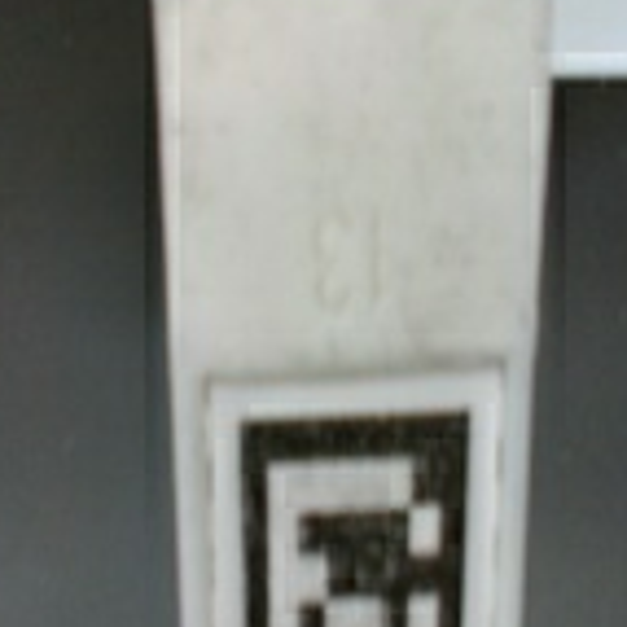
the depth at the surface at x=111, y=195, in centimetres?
11.4 cm
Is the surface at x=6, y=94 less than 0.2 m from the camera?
yes
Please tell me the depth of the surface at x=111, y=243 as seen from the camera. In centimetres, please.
11.5 cm
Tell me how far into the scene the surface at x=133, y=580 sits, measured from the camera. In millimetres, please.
125 mm
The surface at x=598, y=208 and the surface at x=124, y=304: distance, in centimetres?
7.9 cm
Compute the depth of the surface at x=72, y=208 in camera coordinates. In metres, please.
0.114 m
